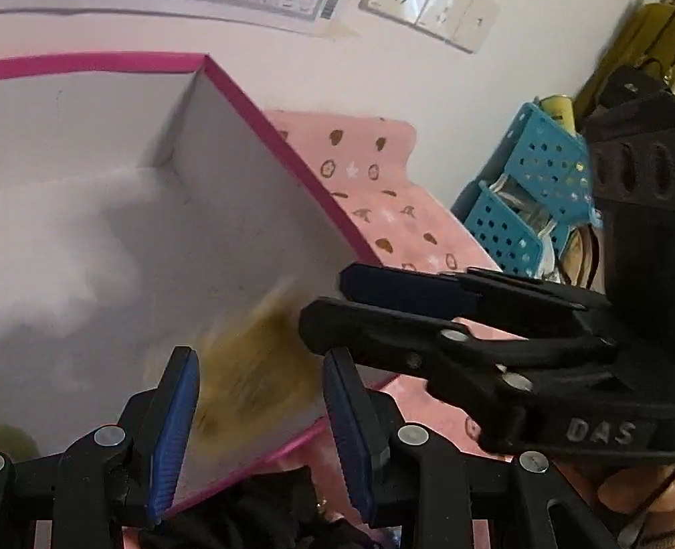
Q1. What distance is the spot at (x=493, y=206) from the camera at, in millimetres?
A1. Its depth is about 870 millimetres.

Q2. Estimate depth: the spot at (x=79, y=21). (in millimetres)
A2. Approximately 193 millimetres.

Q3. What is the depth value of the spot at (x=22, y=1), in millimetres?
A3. 153 millimetres from the camera.

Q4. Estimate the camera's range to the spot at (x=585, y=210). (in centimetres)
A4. It's about 73.6 centimetres away.

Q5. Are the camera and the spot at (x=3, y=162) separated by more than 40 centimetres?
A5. No

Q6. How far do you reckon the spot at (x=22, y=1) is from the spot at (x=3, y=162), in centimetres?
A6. The distance is about 11.0 centimetres.

